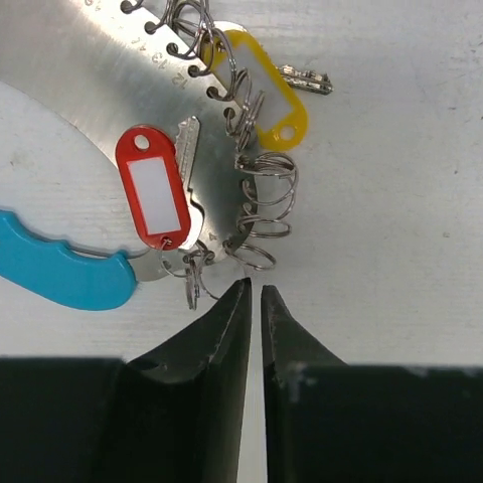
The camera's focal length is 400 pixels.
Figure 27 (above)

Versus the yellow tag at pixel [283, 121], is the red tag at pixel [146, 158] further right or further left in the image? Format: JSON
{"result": "left"}
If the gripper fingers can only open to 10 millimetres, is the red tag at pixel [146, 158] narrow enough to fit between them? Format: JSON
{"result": false}
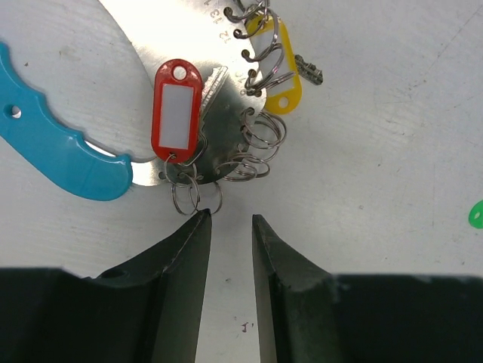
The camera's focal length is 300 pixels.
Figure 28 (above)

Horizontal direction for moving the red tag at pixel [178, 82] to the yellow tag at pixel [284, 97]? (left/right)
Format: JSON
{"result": "right"}
